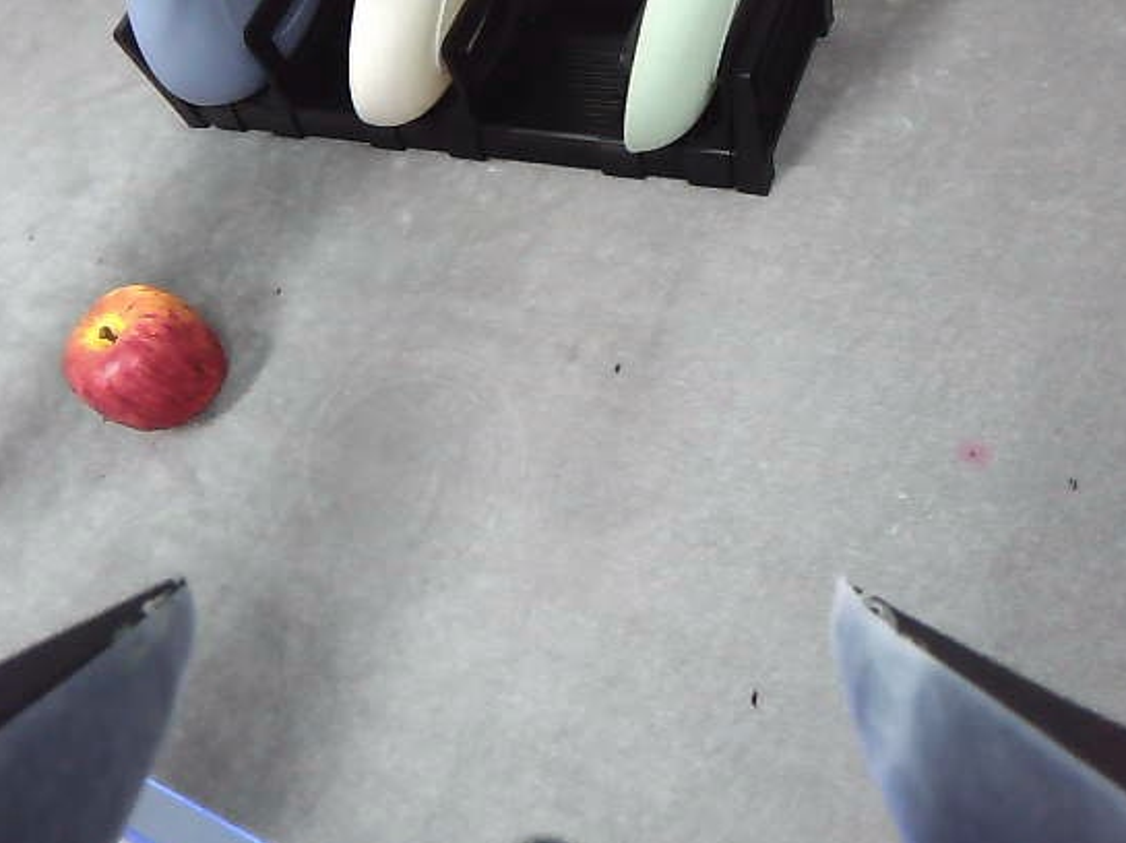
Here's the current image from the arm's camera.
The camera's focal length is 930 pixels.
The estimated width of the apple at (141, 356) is 0.08 meters.
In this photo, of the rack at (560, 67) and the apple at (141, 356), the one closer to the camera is the apple.
